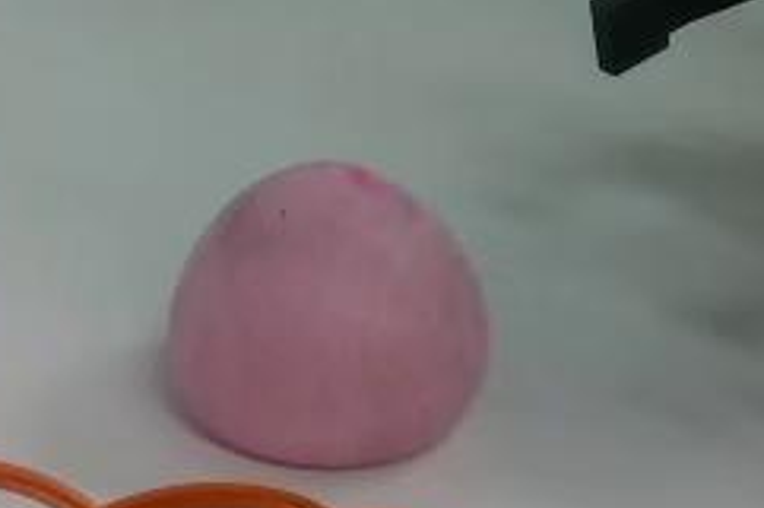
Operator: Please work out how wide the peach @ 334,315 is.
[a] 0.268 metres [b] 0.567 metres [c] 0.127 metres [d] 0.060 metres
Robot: d
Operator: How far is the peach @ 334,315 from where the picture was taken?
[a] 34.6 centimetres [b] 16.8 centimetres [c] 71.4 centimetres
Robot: a
